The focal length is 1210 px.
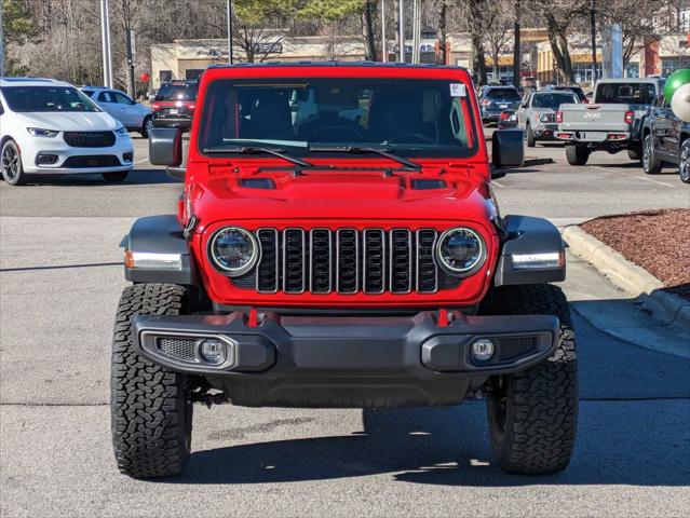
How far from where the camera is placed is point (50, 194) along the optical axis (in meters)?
18.4

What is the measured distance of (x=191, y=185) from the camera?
6012mm

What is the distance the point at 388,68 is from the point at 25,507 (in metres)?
3.01

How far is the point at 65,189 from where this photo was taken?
19234 millimetres

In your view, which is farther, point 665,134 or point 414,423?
point 665,134

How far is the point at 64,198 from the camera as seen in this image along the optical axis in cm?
1792

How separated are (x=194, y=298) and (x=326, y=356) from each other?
1127 millimetres

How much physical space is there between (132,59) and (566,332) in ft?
155

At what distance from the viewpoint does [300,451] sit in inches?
235

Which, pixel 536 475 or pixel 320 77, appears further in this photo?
pixel 320 77

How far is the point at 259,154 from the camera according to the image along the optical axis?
6.25 metres

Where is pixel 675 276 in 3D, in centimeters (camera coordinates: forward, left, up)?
(1030, -280, -15)

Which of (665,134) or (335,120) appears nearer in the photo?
(335,120)

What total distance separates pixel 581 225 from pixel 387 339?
9.60m

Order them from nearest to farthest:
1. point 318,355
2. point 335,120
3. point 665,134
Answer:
1. point 318,355
2. point 335,120
3. point 665,134

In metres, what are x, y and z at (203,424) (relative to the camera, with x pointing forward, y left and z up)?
(6.49, 0.76, -0.89)

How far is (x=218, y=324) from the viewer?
4.85 meters

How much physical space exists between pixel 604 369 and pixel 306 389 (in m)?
3.25

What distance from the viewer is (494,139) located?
271 inches

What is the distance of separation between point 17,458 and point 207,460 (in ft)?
3.04

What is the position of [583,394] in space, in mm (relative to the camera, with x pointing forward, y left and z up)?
(7066, -1388, -788)

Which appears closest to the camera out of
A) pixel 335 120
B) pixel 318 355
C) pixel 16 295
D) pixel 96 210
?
pixel 318 355

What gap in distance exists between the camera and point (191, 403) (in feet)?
17.9
